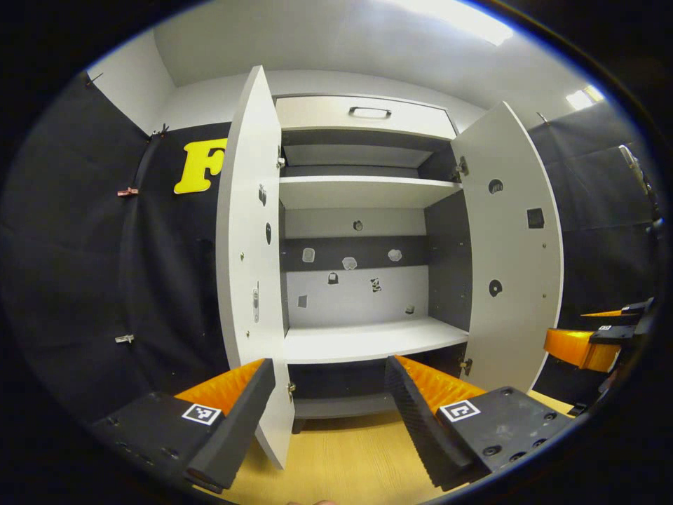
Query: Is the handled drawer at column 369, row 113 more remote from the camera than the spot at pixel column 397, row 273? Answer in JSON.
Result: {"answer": false}
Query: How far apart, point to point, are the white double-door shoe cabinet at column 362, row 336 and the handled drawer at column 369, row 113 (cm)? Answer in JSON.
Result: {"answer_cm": 71.7}
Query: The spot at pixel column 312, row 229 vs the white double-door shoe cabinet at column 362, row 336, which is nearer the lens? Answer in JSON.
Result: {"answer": "white double-door shoe cabinet at column 362, row 336"}
